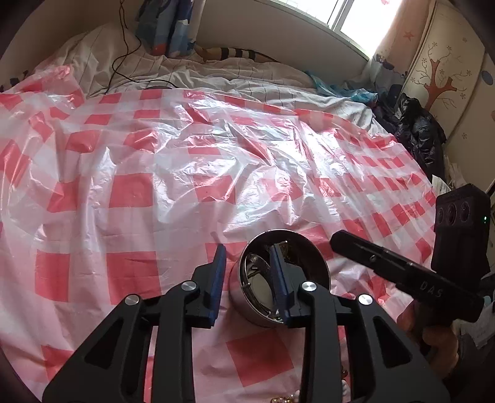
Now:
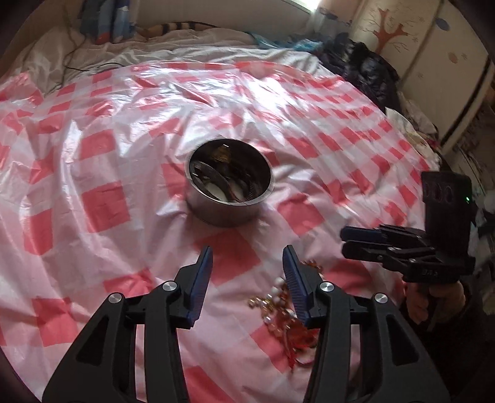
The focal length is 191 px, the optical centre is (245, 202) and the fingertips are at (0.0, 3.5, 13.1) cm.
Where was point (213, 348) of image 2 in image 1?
out of view
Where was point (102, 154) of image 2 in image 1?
[136, 207]
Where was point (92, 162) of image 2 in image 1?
[122, 215]
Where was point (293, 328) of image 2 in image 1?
out of view
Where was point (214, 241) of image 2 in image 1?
[252, 341]
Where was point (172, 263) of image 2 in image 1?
[204, 361]
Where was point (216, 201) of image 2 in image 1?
[262, 315]
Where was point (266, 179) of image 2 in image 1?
[321, 278]
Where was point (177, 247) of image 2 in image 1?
[211, 345]
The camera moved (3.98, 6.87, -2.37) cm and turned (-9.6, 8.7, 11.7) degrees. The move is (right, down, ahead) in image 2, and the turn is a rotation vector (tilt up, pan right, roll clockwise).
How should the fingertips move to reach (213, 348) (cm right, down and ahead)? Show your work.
In image 1: out of view, so can't triangulate
Depth ≈ 12.2 cm
Right of the camera ≈ -2.7 cm
Down from the camera ≈ 12.1 cm
From the fingertips = (right, down, depth) - fingertips = (-2.7, 12.1, 12.2) - (0.0, 3.5, 13.1) = (-2.7, 8.6, -0.9) cm
Between the fingers? no
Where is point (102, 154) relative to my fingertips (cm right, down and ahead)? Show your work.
In image 1: (136, 207)
Lens distortion: too large to triangulate
Depth ≈ 19.8 cm
Right of the camera ≈ -19.3 cm
Down from the camera ≈ -6.4 cm
From the fingertips = (right, down, depth) - fingertips = (-19.3, -6.4, 19.8) - (0.0, 3.5, 13.1) = (-19.3, -9.9, 6.7) cm
Between the fingers? no
